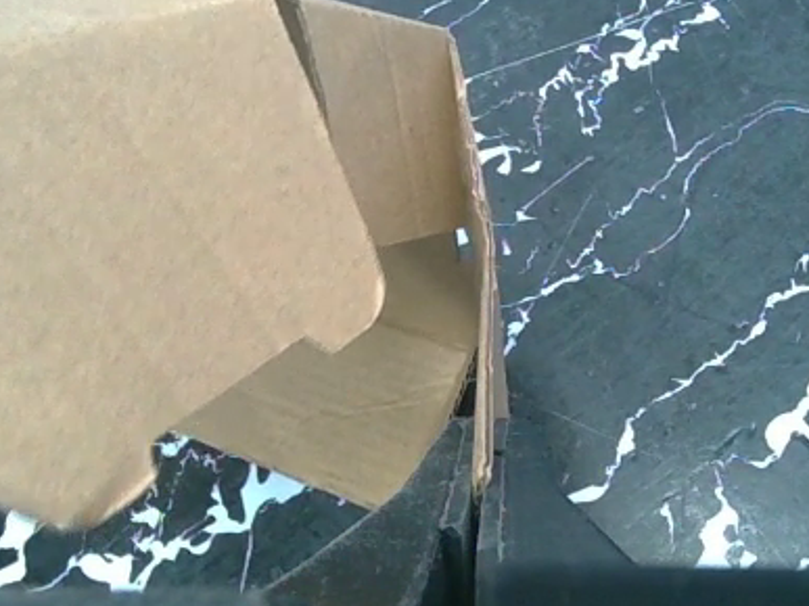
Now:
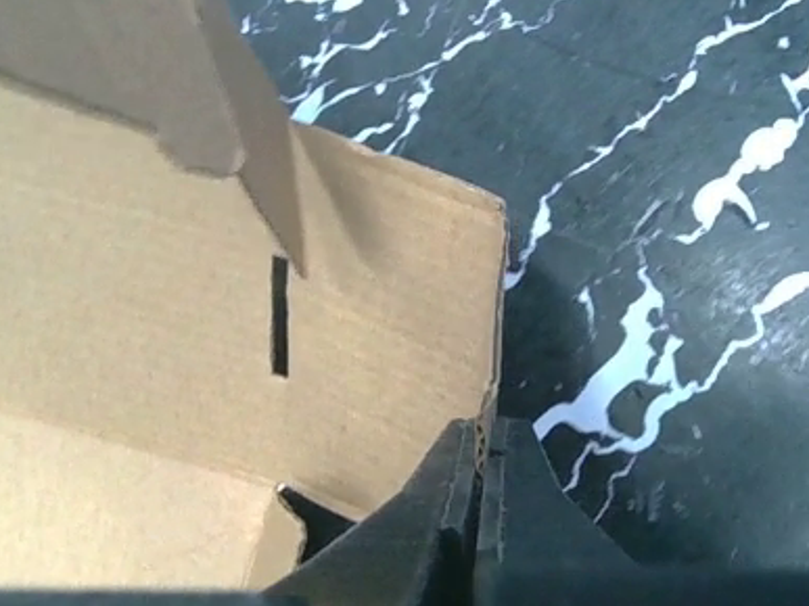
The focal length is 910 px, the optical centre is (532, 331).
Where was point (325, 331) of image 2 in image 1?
hidden
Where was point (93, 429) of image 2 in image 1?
out of view
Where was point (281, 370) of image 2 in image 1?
hidden
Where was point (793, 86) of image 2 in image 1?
out of view
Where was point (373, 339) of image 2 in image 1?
hidden
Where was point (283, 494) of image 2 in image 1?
out of view
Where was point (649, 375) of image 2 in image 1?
hidden
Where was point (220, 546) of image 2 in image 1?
out of view
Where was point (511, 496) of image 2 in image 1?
on the gripper
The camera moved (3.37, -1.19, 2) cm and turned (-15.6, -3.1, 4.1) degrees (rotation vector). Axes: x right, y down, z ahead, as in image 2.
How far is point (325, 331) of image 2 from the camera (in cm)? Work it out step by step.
Same point in image 1: hidden, so can't triangulate
Depth by eye ≈ 18.9 cm
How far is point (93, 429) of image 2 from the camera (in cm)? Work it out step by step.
Same point in image 1: out of view, so can't triangulate
Depth by eye ≈ 21.7 cm
